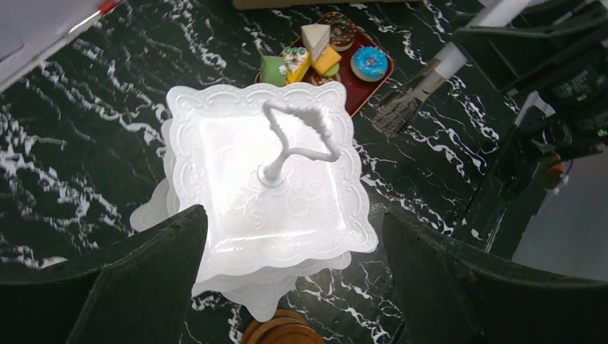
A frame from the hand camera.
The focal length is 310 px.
**Question:** From the camera, how far is pixel 211,25?
**Answer:** 54.9 centimeters.

**Question:** Let me know the depth of pixel 320,13.
**Answer:** 60.2 centimeters.

**Question:** Under 90 centimeters from the camera, pixel 401,26? Answer yes or no.
**Answer:** Yes.

**Question:** What's the depth to pixel 82,298?
**Answer:** 6.4 centimeters.

**Question:** What's the z-distance of pixel 126,251 from the camera?
**Answer:** 8.9 centimeters.

**Question:** Work out how far pixel 302,168 is from the camera's viewpoint.
**Answer:** 25.4 centimeters.

**Question:** Find the real distance, not the image one, between pixel 82,298 and pixel 431,49.
**Answer:** 72.4 centimeters.

**Question:** Where along the depth axis is pixel 431,49, counting from the camera?
**Answer:** 64.3 centimeters.

